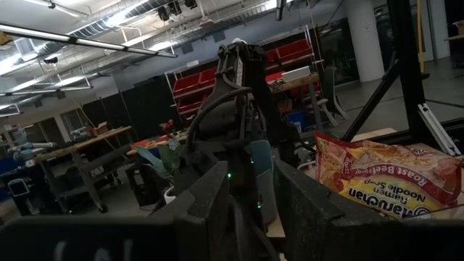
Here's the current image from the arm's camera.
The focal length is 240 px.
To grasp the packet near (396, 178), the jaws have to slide right.
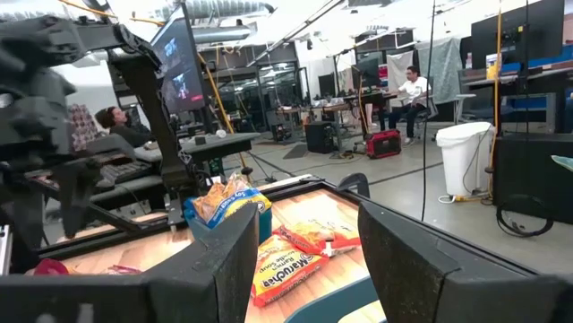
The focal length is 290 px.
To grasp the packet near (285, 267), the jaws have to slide left.
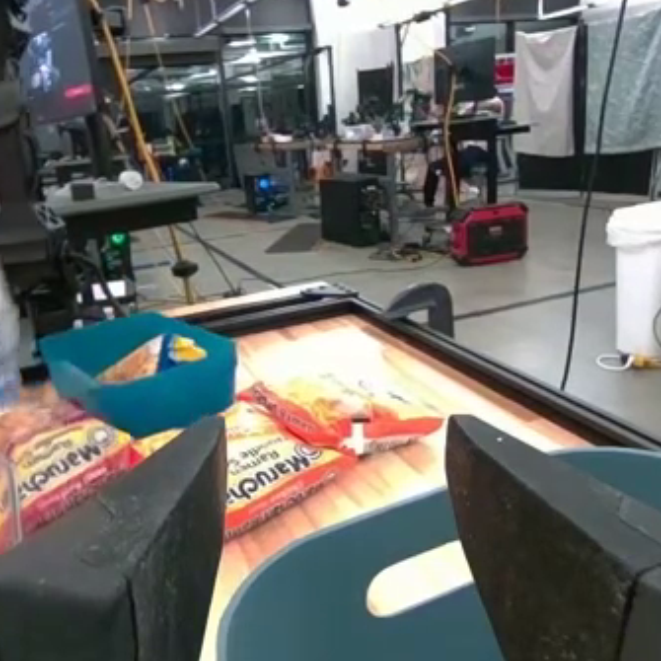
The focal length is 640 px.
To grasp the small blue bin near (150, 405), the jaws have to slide left.
